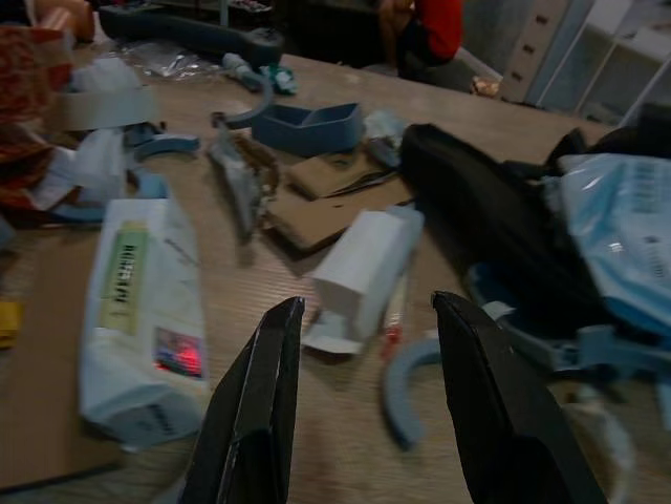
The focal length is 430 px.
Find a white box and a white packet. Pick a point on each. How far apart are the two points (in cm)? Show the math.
White box: at (367, 267), depth ≈ 23.5 cm
White packet: at (137, 314), depth ≈ 18.4 cm
Difference in the image plane ≈ 10.4 cm
Depth difference = 23.5 − 18.4 = 5.1 cm
Total distance = √(difference in the image plane² + depth difference²) = √(10.4² + 5.1²) = 11.6 cm
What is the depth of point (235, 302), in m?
0.232
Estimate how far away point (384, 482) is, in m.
0.173
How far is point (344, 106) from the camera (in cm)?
37.7
